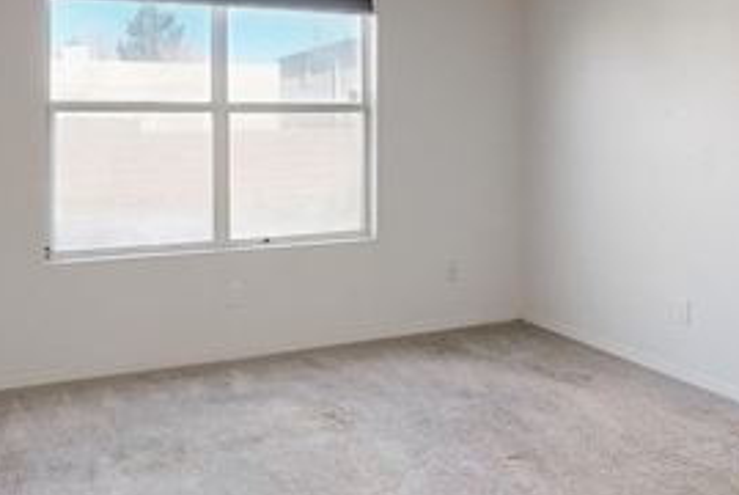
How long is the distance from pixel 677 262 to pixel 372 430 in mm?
1801

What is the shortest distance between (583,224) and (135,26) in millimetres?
2776

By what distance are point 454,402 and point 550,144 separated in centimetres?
189

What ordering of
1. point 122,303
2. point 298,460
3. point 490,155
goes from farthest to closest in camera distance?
point 490,155 > point 122,303 > point 298,460

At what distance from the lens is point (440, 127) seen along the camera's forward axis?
508 cm

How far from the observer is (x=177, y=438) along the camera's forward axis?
3597mm

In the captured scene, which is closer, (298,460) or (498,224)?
(298,460)

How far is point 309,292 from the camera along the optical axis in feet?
15.9

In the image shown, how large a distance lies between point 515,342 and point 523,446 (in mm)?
1517

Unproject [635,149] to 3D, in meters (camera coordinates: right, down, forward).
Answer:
(1.45, -0.54, 4.45)

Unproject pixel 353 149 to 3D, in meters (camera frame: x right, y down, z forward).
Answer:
(-0.09, -0.60, 4.95)

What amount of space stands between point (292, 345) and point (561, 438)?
177cm

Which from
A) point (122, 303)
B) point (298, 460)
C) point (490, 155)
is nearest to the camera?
point (298, 460)

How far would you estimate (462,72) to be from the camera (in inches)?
200

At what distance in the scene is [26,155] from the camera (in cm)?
407

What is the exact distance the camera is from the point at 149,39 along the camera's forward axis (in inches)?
170

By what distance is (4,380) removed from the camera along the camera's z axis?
4192mm

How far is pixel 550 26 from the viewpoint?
4.98 m

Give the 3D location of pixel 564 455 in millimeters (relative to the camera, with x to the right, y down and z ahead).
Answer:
(774, 793, 3432)

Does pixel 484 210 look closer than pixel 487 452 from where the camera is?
No

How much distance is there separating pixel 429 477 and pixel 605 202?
7.05 ft

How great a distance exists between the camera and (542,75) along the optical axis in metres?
5.10
